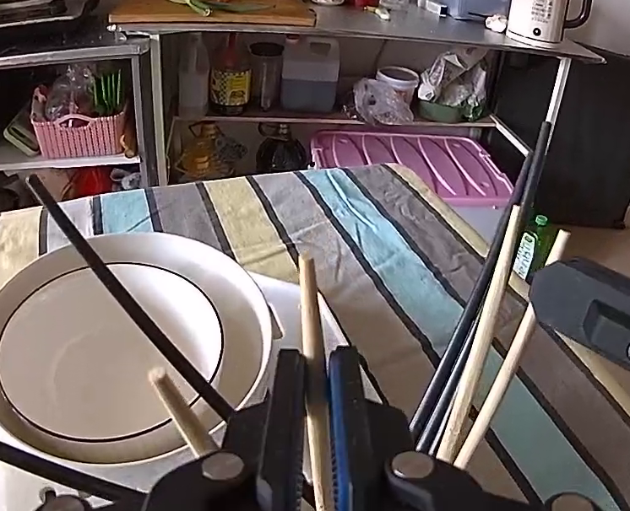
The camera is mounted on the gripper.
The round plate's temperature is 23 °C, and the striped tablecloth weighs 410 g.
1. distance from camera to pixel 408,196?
The range from the camera to pixel 408,196 is 513 millimetres.
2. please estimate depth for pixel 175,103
The estimated depth of pixel 175,103 from the camera is 1297 millimetres.
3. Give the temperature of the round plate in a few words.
It is 23 °C.
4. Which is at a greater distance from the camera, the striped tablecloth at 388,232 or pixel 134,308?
Of the striped tablecloth at 388,232 and pixel 134,308, the camera is farther from the striped tablecloth at 388,232.
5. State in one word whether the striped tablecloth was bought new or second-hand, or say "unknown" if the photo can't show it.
Unknown
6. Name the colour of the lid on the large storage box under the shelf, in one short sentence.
The lid is pinkish purple.
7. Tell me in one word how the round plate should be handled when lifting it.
Gently
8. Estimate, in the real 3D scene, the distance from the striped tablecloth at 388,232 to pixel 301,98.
distance from the striped tablecloth at 388,232 to pixel 301,98 is roughly 1050 millimetres
